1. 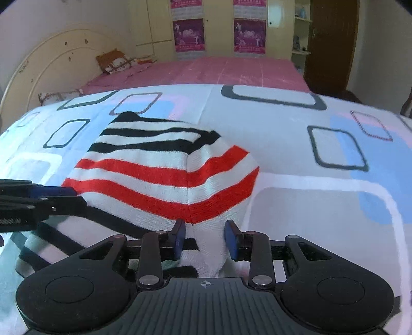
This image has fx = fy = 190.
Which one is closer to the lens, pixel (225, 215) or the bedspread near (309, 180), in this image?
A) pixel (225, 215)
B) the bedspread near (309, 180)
A)
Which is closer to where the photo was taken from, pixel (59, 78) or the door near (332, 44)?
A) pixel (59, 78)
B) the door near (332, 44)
A)
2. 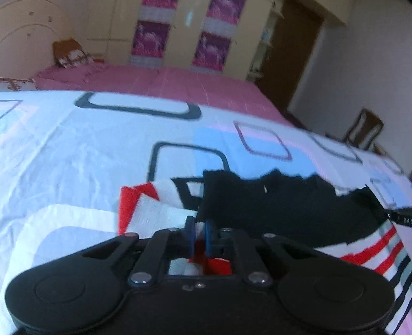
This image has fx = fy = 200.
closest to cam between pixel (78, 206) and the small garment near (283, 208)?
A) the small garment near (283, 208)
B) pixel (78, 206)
B)
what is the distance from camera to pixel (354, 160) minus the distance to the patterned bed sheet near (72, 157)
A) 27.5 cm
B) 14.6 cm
A)
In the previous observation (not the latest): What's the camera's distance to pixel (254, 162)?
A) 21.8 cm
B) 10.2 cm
A)
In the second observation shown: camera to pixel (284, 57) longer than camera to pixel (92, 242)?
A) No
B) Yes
B)
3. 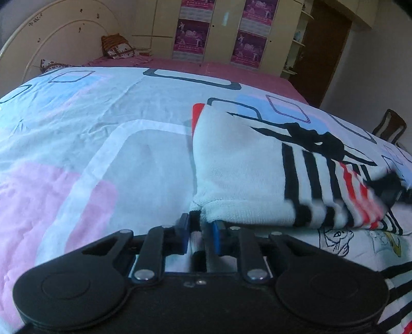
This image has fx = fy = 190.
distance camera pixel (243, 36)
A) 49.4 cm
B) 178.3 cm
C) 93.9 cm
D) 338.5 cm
B)
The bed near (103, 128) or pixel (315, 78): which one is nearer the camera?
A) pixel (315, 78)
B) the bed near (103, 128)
B)
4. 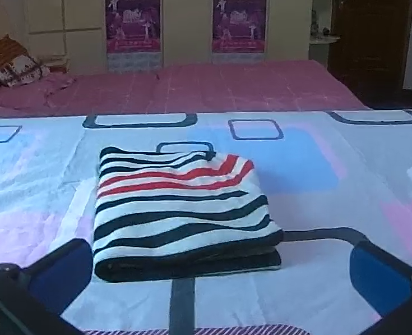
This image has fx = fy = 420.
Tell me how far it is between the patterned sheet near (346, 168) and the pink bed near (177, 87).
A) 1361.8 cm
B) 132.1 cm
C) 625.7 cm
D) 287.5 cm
B)
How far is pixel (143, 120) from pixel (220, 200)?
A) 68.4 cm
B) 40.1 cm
B)
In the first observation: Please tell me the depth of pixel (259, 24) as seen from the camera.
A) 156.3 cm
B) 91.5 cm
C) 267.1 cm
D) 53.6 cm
A)
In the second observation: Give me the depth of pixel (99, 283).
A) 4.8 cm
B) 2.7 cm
A)
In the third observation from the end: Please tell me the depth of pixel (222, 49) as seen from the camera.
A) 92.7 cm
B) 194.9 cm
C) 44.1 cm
B)
